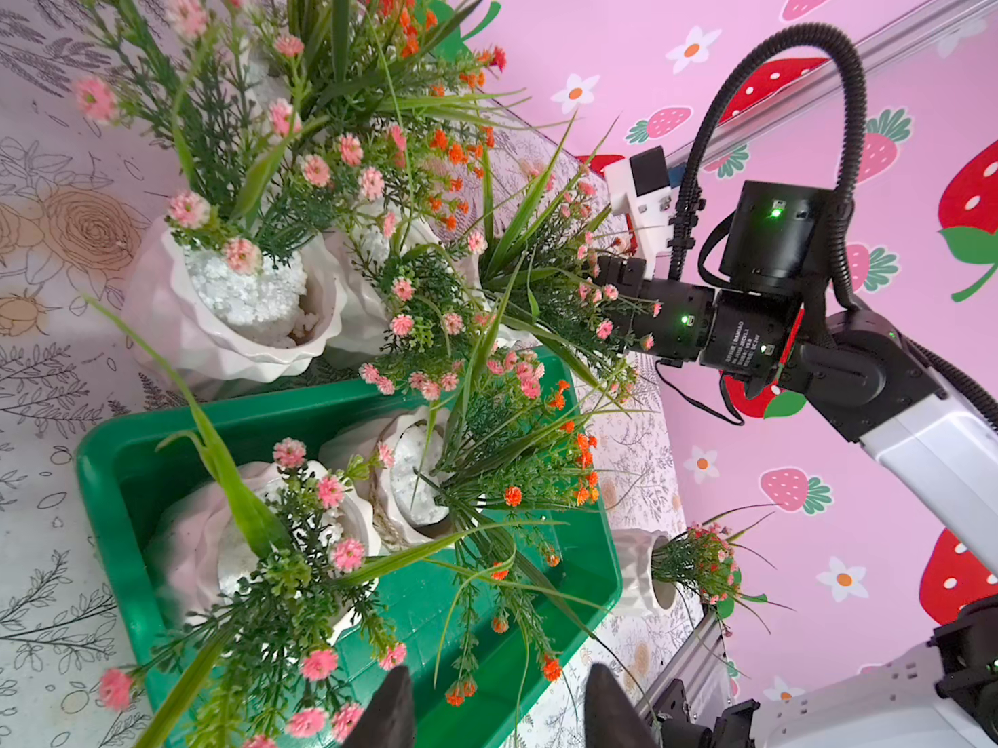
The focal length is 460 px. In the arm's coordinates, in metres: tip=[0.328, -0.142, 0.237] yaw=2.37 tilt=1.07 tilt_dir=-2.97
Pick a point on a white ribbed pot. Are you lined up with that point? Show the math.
White ribbed pot: at (197, 555)
Going straight down, the gripper lands at: (337, 647)
Offset right in the picture ≈ -0.022 m
Offset up in the picture ≈ 0.029 m
Picture right, in the arm's axes = (cos(yaw), sin(yaw)) = (cos(2.37), sin(2.37)) = (-0.717, 0.697)
Picture up, in the arm's axes = (-sin(yaw), cos(yaw)) = (-0.697, -0.717)
Move = offset right · picture right + offset up · picture up = -0.022 · (-0.717, 0.697) + 0.029 · (-0.697, -0.717) = (-0.004, -0.036) m
New position = tip + move = (0.328, -0.142) + (-0.004, -0.036) = (0.324, -0.178) m
Distance to move = √((-0.004)² + (-0.036)²) = 0.036 m
Lined up (within 0.02 m)? 0.036 ≥ 0.02, so no
